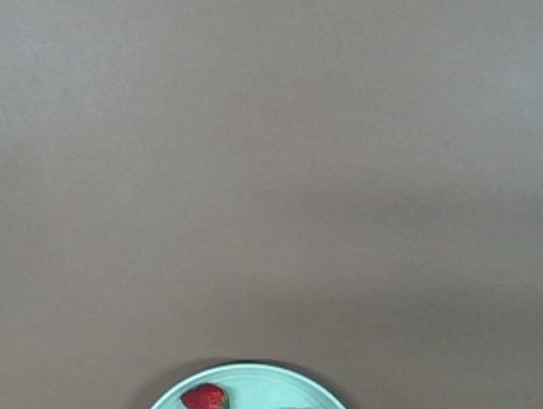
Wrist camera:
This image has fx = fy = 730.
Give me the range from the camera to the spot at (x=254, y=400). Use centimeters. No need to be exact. 60 cm.
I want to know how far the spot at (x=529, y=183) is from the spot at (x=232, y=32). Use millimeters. 264 mm.
